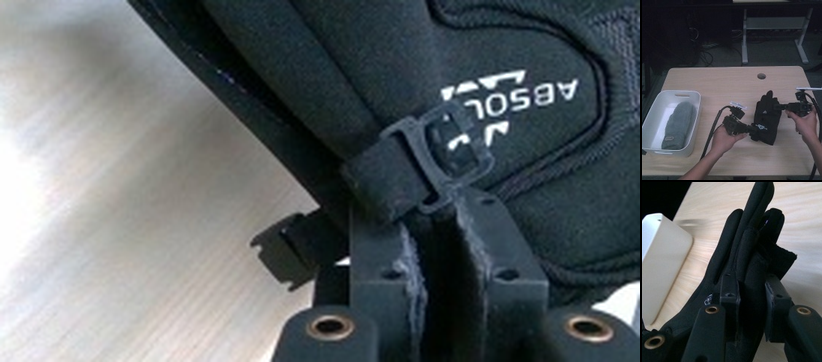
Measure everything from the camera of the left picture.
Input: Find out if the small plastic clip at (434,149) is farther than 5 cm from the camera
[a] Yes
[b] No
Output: [a]
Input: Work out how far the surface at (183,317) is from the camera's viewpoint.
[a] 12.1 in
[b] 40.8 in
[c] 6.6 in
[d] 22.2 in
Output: [c]
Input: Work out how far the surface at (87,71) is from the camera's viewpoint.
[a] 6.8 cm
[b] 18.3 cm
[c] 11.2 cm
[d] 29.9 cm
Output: [b]
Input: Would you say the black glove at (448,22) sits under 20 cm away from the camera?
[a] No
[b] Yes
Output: [b]
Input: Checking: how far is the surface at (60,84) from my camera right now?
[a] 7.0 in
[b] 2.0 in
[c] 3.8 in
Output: [a]
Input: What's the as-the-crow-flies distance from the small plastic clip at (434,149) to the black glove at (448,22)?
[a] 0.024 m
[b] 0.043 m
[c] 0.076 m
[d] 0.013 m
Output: [a]
